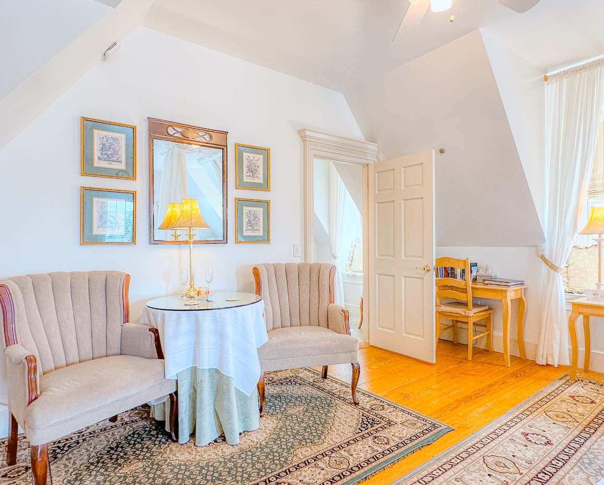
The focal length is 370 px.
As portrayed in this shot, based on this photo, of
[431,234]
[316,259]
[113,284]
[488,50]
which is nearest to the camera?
[113,284]

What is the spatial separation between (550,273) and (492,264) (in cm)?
59

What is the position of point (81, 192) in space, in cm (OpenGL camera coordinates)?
(-146, 33, -245)

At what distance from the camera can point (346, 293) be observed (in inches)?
224

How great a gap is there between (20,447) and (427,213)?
11.4 feet

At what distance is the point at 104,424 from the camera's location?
7.71 feet

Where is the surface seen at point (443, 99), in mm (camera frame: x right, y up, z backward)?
(1291, 1301, -3354)

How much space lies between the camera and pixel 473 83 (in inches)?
121

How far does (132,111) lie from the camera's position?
2.69 metres

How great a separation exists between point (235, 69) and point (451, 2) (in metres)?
1.83

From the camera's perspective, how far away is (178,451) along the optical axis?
2.02 meters

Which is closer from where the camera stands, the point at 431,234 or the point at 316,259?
the point at 431,234

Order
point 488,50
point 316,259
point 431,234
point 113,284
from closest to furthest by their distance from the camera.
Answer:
point 113,284
point 488,50
point 431,234
point 316,259

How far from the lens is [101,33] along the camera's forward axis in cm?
197

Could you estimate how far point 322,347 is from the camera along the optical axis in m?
2.56

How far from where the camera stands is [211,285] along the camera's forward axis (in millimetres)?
3023

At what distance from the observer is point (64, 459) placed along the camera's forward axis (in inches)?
77.0

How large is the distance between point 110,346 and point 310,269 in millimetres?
1570

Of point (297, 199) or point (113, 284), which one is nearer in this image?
point (113, 284)

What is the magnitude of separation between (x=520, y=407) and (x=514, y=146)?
210 centimetres

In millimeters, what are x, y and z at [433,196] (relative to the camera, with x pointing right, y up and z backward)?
(1249, 440, -3502)

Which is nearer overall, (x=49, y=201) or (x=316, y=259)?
(x=49, y=201)

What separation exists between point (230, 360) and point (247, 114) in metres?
2.17
